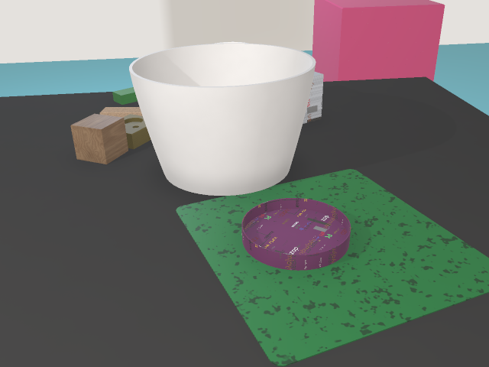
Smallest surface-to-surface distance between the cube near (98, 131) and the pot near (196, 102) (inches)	2.7
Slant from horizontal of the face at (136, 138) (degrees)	89
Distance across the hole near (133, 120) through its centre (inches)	1.4
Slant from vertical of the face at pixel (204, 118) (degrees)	10
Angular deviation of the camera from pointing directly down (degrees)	63
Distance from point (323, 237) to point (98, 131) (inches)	15.2
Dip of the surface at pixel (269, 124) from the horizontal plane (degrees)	79
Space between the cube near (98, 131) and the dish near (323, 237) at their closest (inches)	11.3
